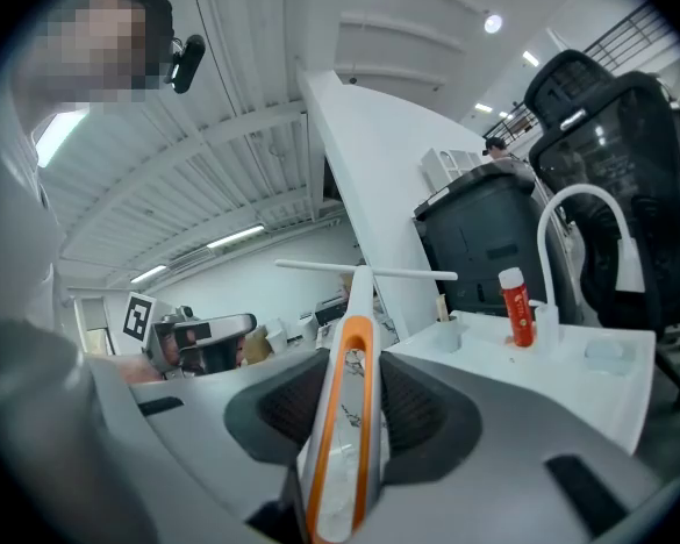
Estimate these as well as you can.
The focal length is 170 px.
What's the camera's distance to the orange-edged handle located at (343, 429)?
1) 47.0 cm 2) 166.6 cm 3) 88.5 cm
3
Quick check: how far is the orange-edged handle located at (343, 429) from the spot at (367, 123)?
1) 190.1 cm 2) 666.5 cm 3) 356.0 cm 4) 101.5 cm
1
The blade bar located at (363, 270) is how far from the spot at (208, 342)?
1) 10.1 cm 2) 21.4 cm
2
how far away is the spot at (377, 259) from the camera in this shot
1) 146.5 cm 2) 86.9 cm
2
